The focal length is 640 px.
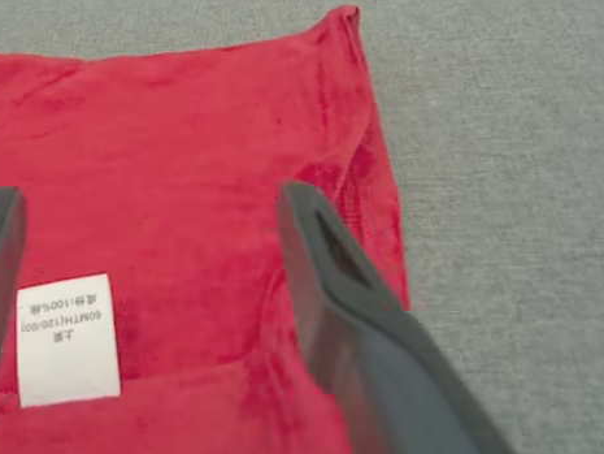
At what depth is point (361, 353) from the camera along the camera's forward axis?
83 mm

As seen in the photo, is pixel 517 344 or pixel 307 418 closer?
pixel 307 418

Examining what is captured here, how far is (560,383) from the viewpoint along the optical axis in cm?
18.5

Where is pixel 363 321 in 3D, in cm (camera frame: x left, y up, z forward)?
(-0.7, -1.1, 8.6)

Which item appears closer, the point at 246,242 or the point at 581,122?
the point at 246,242

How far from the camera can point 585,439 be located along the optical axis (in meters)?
0.176

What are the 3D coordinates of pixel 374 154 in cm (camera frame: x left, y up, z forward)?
(-2.3, 2.4, 22.4)

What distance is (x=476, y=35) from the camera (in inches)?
11.07

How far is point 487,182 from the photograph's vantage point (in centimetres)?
22.7

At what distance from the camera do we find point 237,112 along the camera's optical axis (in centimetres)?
24.4

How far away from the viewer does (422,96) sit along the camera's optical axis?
0.838ft

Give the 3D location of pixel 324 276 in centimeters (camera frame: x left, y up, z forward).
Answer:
(-0.3, -0.6, 9.1)

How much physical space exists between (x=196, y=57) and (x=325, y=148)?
76 millimetres

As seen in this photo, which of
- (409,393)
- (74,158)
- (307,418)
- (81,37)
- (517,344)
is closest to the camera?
(409,393)

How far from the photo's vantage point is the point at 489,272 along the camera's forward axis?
0.672 feet

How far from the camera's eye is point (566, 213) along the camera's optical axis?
21.9 cm

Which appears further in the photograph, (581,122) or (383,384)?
(581,122)

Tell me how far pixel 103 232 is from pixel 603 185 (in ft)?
0.515

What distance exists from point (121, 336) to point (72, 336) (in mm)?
19

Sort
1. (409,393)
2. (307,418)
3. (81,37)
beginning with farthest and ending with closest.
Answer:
(81,37)
(307,418)
(409,393)

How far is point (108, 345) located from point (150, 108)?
112 millimetres

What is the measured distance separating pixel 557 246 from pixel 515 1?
13.6 cm

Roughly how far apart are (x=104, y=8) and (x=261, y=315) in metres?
0.206
